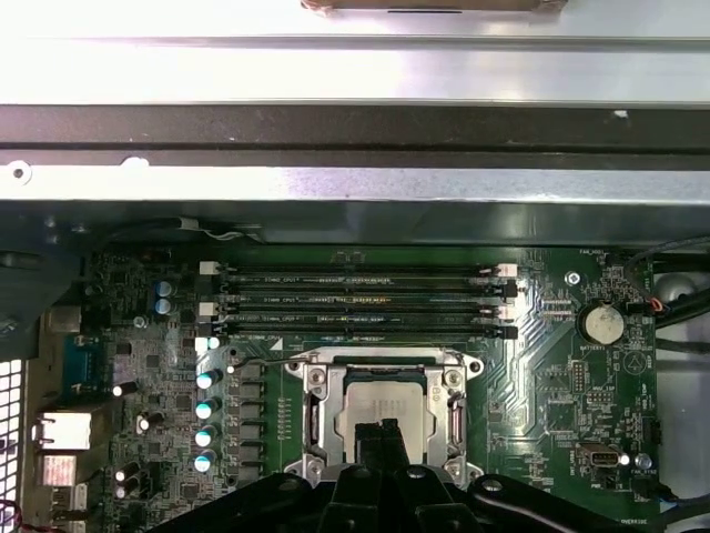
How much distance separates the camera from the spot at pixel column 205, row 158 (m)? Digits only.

0.085

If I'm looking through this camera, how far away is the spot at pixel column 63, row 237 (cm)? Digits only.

17.6

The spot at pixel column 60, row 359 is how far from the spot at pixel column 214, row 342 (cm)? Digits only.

7.6

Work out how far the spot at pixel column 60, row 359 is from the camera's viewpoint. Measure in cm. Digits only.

21.6

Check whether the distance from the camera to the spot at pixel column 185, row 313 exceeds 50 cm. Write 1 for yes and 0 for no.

0

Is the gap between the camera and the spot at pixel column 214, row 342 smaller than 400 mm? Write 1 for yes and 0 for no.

1

